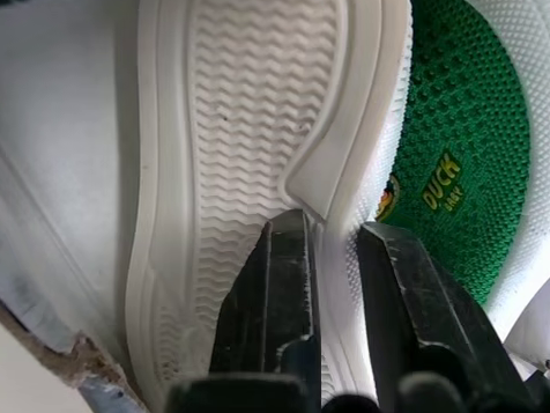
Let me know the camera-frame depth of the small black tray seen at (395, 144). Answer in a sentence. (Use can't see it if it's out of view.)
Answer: can't see it
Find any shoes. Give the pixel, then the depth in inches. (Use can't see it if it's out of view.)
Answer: (281, 123), 4 inches
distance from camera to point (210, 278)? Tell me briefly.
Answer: 4 inches from the camera.
